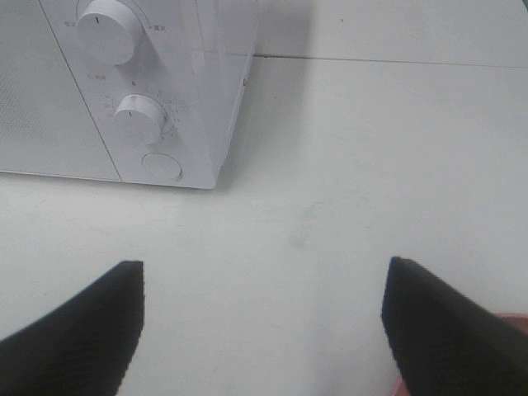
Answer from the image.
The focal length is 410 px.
Measured sideways from the fingers, the position of the microwave @ (121, 90) is ten centimetres left.
Distance from the claw tips to the dial @ (140, 117) is estimated at twenty-two centimetres.
The gripper's remaining advance to be level with the microwave @ (121, 90) is twenty-two centimetres.
From the hand's current position, the round button @ (110, 32) is to the left.
For the fingertips to be even with the round button @ (110, 32), the arm must advance seventeen centimetres.
